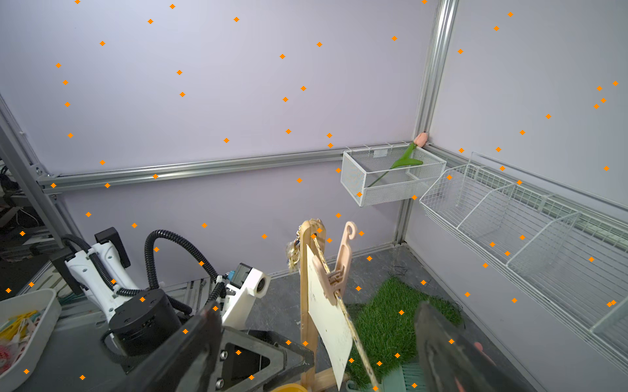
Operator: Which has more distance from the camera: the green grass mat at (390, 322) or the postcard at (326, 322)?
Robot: the green grass mat
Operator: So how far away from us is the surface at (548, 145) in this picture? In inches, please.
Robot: ~17.1 inches
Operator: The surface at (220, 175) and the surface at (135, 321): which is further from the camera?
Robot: the surface at (220, 175)
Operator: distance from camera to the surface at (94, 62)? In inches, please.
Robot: ~17.5 inches
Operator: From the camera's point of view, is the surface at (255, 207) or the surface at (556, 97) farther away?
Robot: the surface at (255, 207)
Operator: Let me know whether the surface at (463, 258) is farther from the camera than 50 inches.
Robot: no
